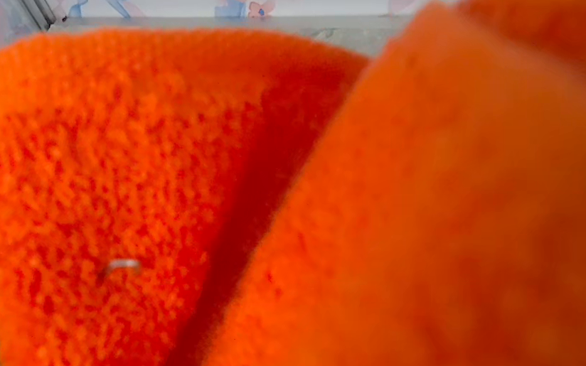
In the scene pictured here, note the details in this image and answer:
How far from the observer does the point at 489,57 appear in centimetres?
6.3

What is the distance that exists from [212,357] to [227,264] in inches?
0.46

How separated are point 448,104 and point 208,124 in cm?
2.7

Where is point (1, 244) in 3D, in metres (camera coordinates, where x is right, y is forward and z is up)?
(-0.037, 0.054, -0.007)

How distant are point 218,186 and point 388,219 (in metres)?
0.02

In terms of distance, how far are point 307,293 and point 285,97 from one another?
0.02 metres

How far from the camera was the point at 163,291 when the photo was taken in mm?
59

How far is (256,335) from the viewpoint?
5.9cm

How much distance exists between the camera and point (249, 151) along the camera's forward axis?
0.06 metres

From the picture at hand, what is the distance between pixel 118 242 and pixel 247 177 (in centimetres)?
1.8

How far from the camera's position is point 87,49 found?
5.9 centimetres

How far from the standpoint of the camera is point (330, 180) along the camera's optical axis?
6.4 centimetres

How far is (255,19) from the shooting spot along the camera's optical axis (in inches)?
27.60

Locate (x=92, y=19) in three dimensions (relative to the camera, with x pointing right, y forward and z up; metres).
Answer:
(-0.339, 0.804, 0.254)

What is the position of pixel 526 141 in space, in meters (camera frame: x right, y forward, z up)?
(0.023, 0.057, 0.003)

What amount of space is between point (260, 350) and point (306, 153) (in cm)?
2.5

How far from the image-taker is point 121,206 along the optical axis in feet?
0.19

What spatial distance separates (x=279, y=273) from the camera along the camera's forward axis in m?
0.06
